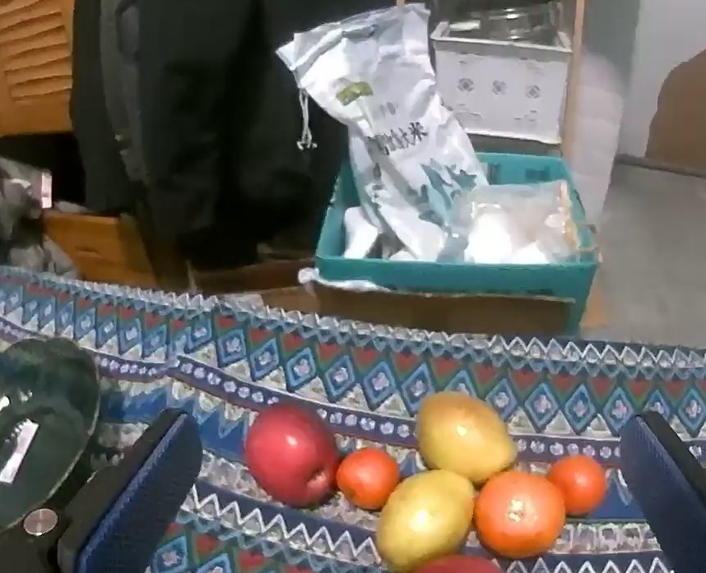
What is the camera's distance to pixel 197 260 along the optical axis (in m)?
1.028

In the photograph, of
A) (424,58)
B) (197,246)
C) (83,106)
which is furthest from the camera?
(197,246)

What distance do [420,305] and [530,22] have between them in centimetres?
54.4

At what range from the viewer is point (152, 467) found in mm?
91

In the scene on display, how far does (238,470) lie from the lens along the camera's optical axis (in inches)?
15.05

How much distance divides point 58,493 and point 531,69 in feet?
2.609

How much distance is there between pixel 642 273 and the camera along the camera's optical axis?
42.55 inches

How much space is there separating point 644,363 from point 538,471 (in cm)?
14.8

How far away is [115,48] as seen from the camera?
63.0 centimetres

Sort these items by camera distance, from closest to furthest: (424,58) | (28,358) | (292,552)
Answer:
(292,552), (28,358), (424,58)

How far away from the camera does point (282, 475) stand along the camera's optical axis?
330 mm

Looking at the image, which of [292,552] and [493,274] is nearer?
[292,552]

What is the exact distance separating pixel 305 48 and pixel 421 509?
0.523 meters

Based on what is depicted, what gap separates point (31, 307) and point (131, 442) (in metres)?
0.296

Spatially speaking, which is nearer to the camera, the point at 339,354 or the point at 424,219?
the point at 339,354

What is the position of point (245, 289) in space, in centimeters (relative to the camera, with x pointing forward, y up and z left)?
(95.8, -0.7, 20.6)

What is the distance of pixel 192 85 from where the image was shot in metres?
0.625

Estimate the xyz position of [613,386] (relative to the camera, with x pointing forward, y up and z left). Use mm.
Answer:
(403, -91, -229)

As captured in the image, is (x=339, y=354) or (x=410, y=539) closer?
(x=410, y=539)

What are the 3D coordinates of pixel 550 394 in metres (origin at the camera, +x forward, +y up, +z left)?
(0.411, -0.095, -0.169)

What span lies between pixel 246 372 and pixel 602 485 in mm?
315

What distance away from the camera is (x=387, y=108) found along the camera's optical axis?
65.8 cm

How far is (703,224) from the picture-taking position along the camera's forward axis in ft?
3.979
